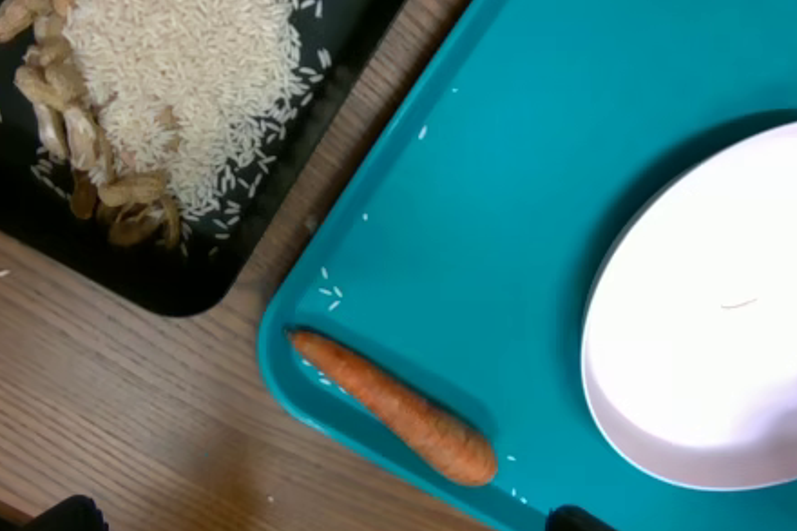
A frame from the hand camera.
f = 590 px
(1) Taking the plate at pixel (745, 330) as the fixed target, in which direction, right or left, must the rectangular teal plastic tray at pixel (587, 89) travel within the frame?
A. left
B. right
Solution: B
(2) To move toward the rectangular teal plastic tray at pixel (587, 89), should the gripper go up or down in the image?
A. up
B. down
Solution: A
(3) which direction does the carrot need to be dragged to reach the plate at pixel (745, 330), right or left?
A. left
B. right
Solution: B
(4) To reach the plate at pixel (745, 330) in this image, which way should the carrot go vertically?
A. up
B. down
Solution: A
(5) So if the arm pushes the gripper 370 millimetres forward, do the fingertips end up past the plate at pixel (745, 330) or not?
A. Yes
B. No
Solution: A
